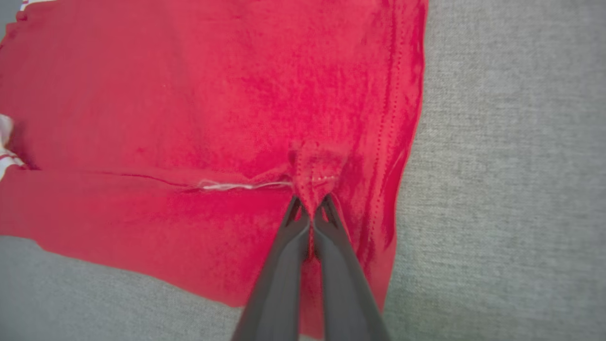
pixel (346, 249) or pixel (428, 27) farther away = pixel (428, 27)
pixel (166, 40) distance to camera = 16.4 centimetres
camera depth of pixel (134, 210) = 15.0 centimetres
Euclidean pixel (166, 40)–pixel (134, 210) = 12.1 centimetres
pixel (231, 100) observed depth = 13.8 centimetres
